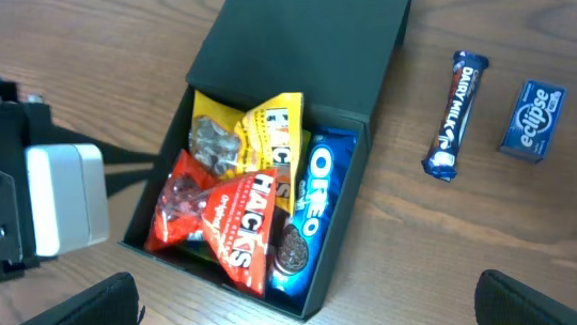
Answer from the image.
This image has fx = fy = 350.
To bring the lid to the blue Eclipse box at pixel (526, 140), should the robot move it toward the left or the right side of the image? Right.
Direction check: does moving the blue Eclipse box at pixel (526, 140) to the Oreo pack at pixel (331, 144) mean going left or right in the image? Left.
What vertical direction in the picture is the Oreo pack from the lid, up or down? Down.
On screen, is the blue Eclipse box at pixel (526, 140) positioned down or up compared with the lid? Down.
